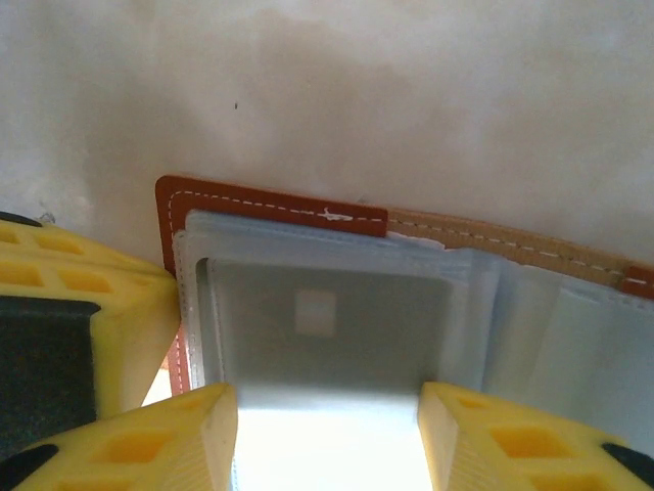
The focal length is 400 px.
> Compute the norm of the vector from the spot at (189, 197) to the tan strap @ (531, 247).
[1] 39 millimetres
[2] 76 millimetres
2
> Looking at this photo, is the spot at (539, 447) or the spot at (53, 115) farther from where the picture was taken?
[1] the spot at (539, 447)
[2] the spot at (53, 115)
2
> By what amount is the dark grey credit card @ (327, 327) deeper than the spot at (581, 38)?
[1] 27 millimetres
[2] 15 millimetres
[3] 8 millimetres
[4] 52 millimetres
1
